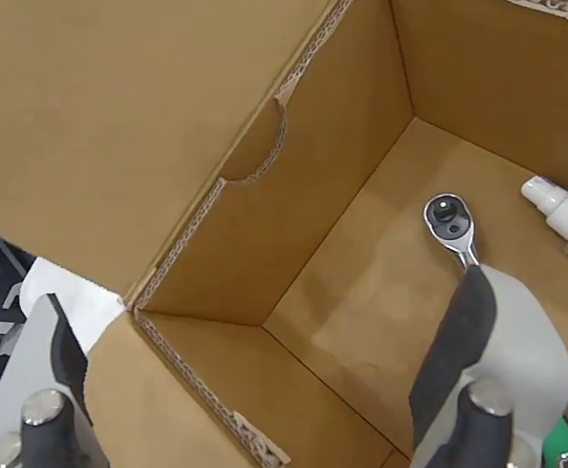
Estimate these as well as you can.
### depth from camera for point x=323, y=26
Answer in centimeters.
21.5 cm.

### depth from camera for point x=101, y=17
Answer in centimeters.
17.8 cm.

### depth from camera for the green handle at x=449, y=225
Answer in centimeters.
28.9 cm.

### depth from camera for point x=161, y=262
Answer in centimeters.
22.2 cm.

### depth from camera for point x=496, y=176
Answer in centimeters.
29.9 cm.

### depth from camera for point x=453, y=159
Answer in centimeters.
31.5 cm.

